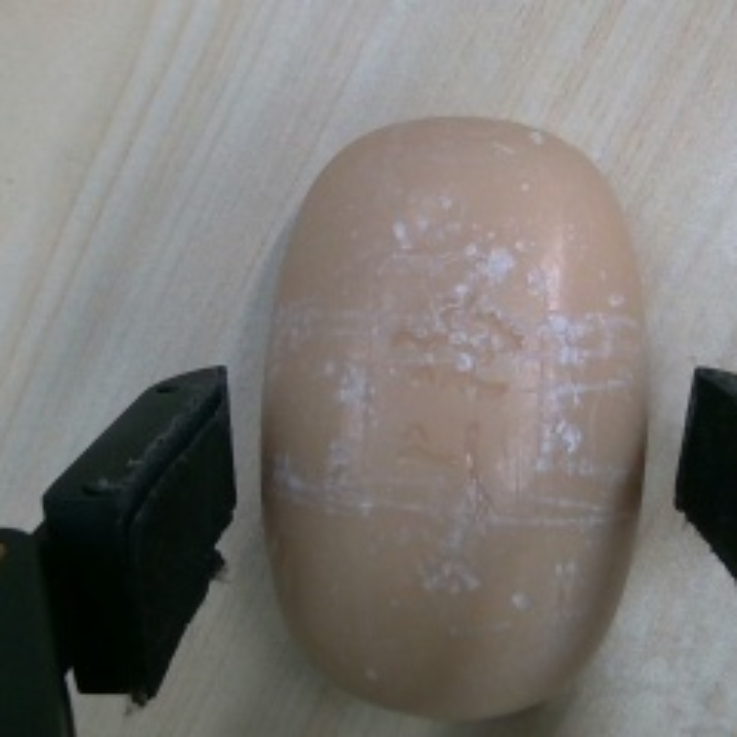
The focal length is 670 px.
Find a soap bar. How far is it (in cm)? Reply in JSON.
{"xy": [456, 416], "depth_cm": 9.1}
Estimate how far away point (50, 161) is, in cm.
12.6
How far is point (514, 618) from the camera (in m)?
0.091
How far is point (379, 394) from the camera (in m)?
0.093
